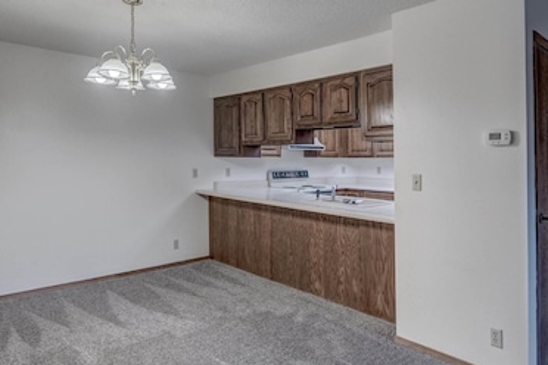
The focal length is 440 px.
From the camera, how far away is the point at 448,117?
8.85ft

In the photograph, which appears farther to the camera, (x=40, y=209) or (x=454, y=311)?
(x=40, y=209)

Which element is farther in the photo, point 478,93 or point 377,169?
point 377,169

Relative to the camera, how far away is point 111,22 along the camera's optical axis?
11.0 ft

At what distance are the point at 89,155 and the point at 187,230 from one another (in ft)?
4.84

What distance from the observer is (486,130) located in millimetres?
2517

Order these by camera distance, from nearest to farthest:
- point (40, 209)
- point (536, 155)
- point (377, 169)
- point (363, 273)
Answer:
point (536, 155) → point (363, 273) → point (40, 209) → point (377, 169)

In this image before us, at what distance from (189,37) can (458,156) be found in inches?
96.4

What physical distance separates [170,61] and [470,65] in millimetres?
3213

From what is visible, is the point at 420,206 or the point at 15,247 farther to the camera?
the point at 15,247

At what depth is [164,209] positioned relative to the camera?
520 centimetres

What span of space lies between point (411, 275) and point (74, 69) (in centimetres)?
377

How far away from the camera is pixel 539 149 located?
8.35 ft

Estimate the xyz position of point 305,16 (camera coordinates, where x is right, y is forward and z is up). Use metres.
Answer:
(0.24, 3.15, 1.23)

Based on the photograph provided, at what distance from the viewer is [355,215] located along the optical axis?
11.7ft

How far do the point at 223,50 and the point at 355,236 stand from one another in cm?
218

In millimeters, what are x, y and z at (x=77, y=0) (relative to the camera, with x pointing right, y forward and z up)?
(-1289, 2880, 1203)

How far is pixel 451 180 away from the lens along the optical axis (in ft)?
8.88

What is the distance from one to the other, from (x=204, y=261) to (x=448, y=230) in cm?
345

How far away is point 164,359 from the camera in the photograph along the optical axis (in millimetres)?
2925

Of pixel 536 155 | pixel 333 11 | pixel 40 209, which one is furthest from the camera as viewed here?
pixel 40 209

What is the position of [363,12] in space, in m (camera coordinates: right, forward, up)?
(0.64, 3.01, 1.21)

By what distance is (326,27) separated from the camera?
3396 mm
